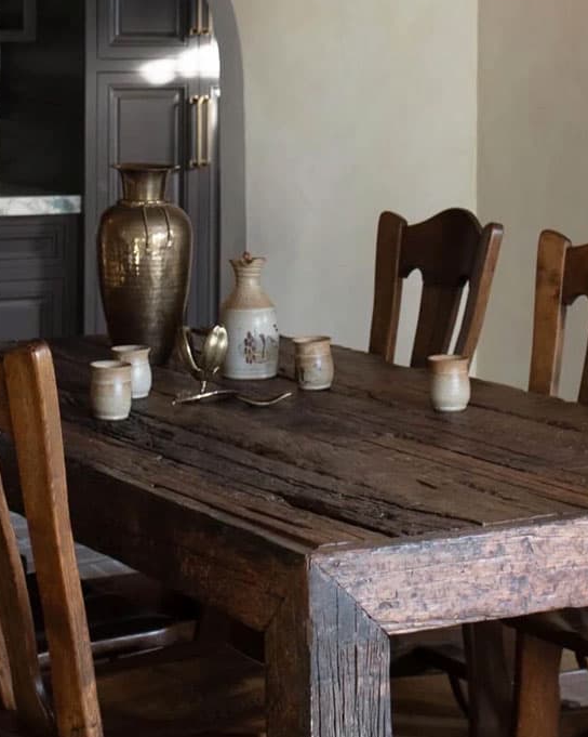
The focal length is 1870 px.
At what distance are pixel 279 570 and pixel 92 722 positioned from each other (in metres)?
0.36

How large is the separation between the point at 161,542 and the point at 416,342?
1.63 meters

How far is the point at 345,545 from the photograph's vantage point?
2.43 m

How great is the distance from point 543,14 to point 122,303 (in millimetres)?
2313

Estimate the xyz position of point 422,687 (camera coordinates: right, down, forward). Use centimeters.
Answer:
(30, 74, 444)

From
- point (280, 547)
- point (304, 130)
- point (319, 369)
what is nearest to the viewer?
point (280, 547)

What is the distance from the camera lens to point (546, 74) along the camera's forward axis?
18.5ft

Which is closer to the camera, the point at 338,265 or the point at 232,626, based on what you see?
the point at 232,626

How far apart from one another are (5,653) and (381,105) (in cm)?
340

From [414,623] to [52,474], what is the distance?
1.70 ft

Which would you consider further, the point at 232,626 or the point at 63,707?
the point at 232,626

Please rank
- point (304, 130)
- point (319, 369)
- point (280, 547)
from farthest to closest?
point (304, 130), point (319, 369), point (280, 547)

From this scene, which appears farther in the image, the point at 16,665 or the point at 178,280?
the point at 178,280

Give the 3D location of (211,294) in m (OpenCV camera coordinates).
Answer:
(-0.29, -0.26, 6.60)

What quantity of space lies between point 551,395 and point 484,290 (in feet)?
1.35

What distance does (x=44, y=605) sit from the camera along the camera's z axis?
2499 millimetres

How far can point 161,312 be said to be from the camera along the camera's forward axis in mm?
3840

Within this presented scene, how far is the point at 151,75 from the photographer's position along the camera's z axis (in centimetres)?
643

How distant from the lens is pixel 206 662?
9.92ft

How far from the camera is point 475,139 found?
594cm

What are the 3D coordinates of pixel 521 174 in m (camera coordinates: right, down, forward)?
(0.71, -0.60, 5.78)

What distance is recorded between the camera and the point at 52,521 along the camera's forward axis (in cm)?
248

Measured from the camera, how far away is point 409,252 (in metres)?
4.34
